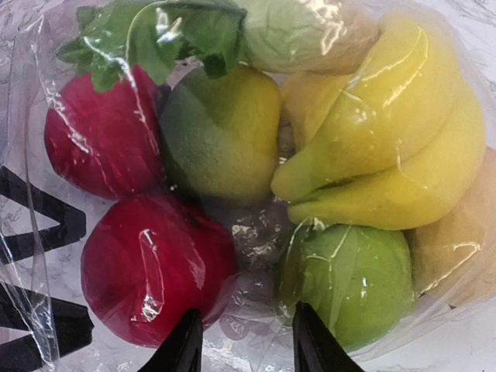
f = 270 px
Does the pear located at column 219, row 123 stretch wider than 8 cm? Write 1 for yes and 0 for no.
0
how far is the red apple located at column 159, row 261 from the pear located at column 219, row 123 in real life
5.7 cm.
